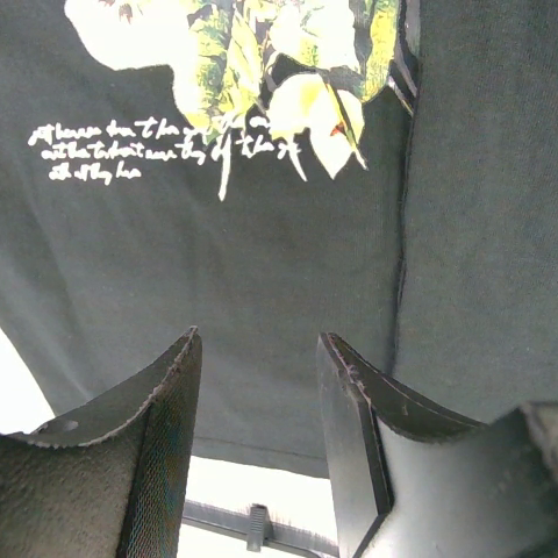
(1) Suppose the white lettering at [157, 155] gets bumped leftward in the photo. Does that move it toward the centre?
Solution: no
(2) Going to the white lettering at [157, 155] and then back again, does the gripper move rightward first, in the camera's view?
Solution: no
